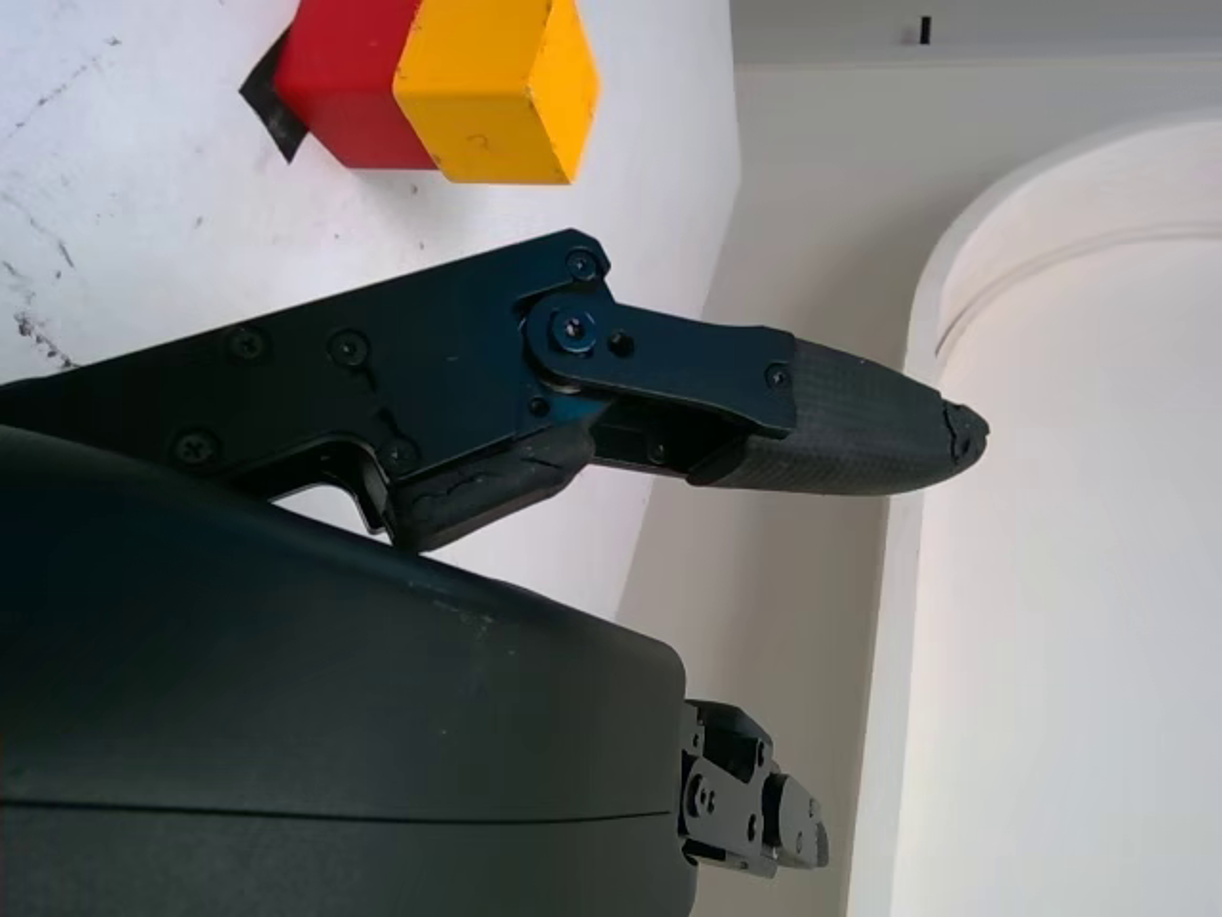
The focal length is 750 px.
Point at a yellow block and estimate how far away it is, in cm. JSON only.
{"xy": [493, 77], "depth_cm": 23.6}
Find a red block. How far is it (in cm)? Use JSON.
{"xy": [346, 42], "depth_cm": 25.4}
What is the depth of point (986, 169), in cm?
121.3
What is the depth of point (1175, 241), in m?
1.057
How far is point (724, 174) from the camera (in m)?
0.906
